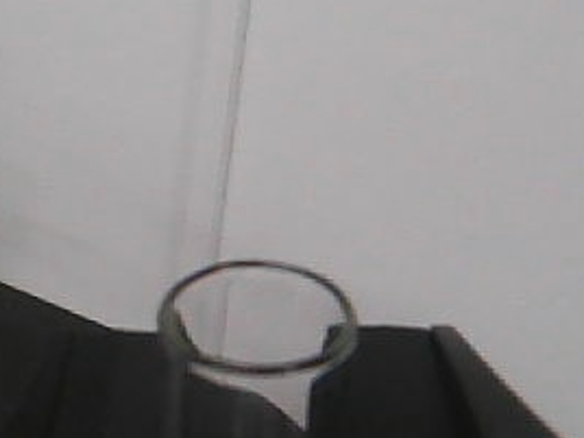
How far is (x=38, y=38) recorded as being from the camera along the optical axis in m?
0.88

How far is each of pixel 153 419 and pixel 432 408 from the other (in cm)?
2.7

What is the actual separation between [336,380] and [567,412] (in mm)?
699

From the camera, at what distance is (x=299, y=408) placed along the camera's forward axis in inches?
4.03

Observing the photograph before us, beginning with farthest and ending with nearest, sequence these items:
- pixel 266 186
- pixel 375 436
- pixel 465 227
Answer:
1. pixel 266 186
2. pixel 465 227
3. pixel 375 436

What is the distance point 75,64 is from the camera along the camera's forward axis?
87.0cm

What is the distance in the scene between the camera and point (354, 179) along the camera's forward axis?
0.79m

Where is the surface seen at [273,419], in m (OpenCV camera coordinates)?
(-0.002, 0.019, 0.102)

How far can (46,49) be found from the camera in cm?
87.9

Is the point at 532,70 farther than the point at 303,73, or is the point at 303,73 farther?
the point at 303,73

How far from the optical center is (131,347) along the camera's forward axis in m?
0.12

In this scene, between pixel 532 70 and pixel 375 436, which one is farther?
pixel 532 70

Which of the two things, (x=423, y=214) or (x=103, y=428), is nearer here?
(x=103, y=428)

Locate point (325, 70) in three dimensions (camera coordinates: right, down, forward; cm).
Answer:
(2.4, -10.7, 77.1)

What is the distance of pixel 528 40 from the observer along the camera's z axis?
700 mm

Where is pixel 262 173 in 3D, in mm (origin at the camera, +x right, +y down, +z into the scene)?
(-23, -35, 820)

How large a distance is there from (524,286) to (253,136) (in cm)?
22.5

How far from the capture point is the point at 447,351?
0.11 meters

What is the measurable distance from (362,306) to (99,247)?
24.3cm

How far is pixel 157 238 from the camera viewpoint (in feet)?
2.90

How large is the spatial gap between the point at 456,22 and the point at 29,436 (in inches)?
25.56

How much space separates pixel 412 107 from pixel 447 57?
0.04 metres

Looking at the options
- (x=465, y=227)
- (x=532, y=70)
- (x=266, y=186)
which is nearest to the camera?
(x=532, y=70)
